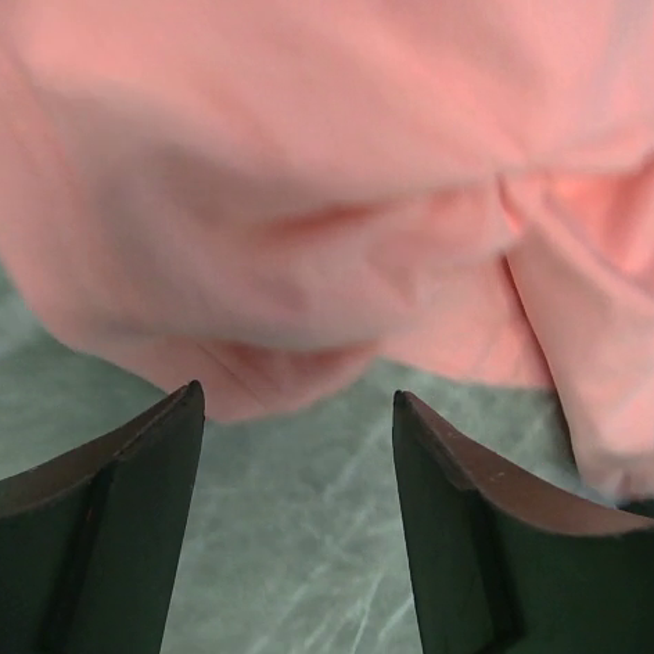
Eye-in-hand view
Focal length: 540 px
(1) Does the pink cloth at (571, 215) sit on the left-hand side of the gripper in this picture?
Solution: nope
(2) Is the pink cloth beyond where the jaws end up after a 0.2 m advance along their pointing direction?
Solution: nope
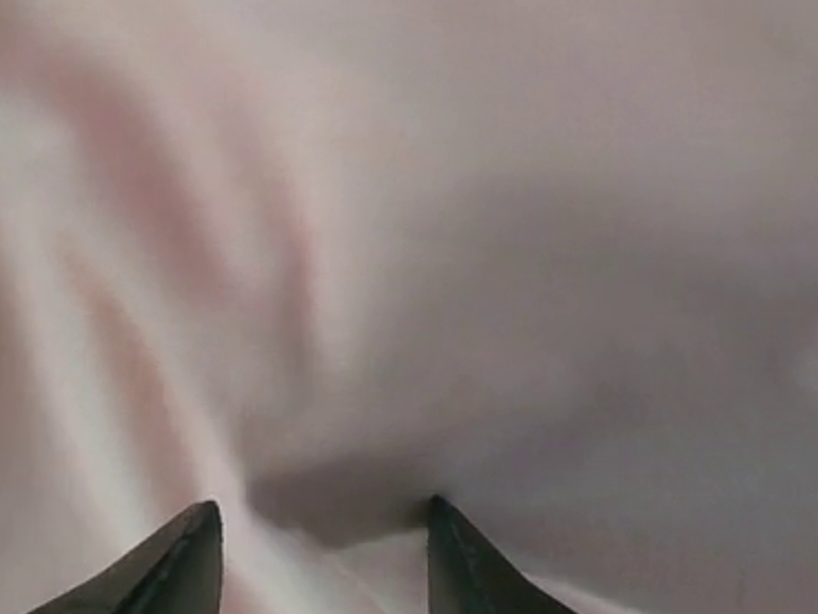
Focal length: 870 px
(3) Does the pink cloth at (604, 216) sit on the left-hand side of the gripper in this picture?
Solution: nope
